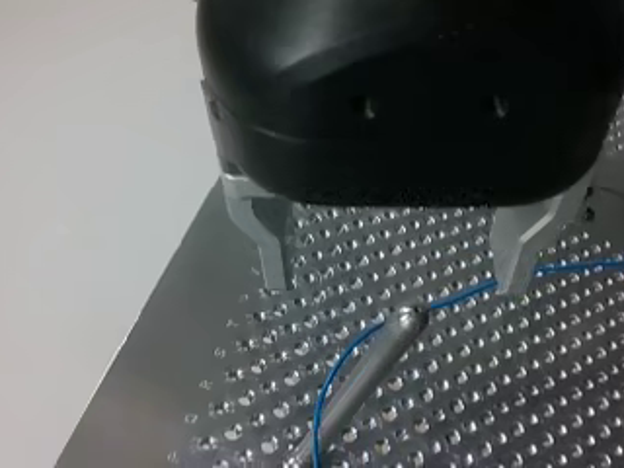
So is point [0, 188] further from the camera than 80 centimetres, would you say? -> no
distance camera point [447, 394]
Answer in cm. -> 35.4 centimetres
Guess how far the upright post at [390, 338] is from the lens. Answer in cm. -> 19.7 centimetres
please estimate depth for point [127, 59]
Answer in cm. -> 46.5 centimetres
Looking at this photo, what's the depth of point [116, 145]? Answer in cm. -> 41.1 centimetres
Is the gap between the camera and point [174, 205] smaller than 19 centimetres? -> no
